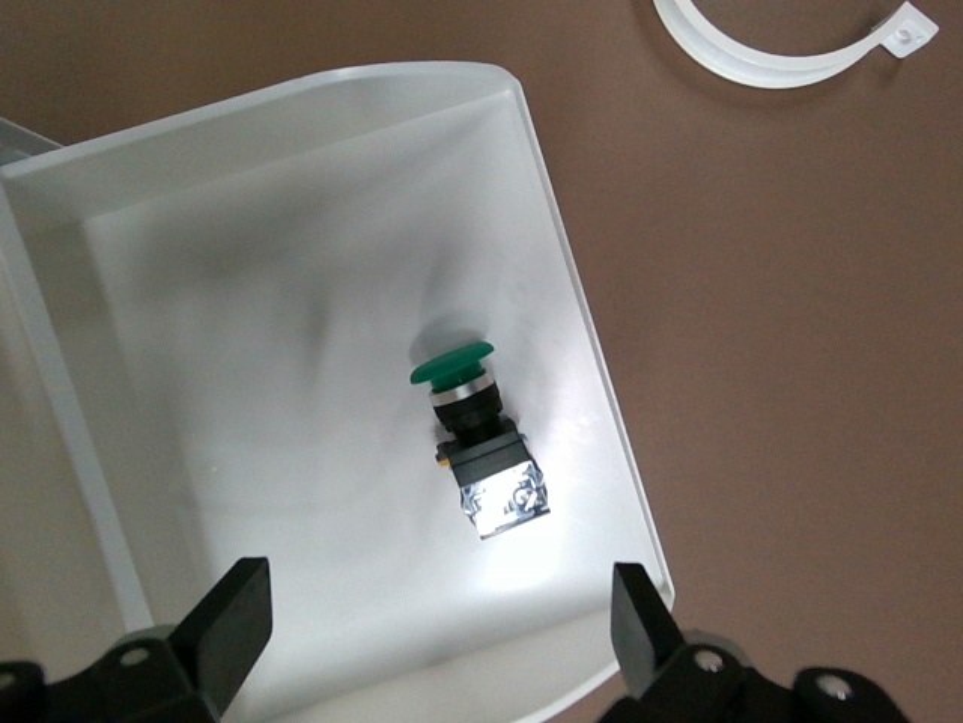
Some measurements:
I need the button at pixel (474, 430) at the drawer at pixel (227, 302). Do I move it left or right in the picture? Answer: Left
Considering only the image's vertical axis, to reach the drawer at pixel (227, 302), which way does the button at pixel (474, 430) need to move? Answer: Up
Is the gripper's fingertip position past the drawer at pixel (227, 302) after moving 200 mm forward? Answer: Yep
